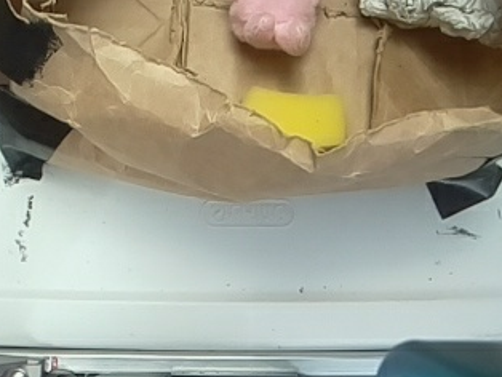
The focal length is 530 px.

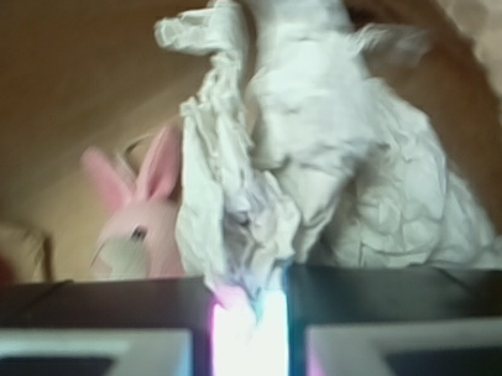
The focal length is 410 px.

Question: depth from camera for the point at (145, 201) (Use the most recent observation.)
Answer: Approximately 14.5 centimeters

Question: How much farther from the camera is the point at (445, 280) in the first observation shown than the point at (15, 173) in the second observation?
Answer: 13.4 centimeters

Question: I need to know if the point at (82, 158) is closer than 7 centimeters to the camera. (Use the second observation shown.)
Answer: No

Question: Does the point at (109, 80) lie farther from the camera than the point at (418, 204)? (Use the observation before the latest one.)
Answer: No

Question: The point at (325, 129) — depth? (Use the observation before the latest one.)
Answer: Approximately 27.2 centimeters

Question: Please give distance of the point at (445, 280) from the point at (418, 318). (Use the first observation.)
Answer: Approximately 2.6 centimeters

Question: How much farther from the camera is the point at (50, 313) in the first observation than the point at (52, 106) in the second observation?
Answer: 11.1 centimeters

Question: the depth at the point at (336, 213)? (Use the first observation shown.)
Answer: Approximately 29.5 centimeters

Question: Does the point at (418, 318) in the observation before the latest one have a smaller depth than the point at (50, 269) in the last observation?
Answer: No

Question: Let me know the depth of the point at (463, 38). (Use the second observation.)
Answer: Approximately 5.9 centimeters

